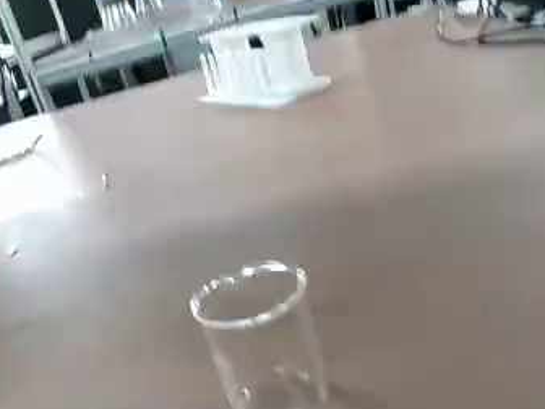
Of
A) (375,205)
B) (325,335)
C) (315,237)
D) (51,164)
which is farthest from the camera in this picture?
(51,164)

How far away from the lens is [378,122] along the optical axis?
686 millimetres

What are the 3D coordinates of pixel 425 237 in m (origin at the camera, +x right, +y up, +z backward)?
(0.097, -0.022, -0.404)

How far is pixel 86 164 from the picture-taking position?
33.17 inches

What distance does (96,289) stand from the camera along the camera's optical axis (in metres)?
0.453

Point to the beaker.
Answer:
[253,335]

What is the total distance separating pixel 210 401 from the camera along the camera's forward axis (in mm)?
297

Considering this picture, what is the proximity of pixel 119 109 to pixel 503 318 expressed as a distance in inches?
40.98

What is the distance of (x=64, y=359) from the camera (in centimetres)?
36.6

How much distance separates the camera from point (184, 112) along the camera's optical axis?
3.350ft

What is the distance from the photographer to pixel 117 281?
0.457 metres

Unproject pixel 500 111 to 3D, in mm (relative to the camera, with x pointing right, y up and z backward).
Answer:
(218, 89, -618)

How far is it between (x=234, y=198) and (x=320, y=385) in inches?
11.74

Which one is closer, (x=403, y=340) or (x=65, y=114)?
(x=403, y=340)

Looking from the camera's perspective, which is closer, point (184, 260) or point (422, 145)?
point (184, 260)

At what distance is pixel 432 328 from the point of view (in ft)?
1.020

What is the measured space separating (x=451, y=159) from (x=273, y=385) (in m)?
0.307

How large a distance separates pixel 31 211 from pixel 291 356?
0.499 metres
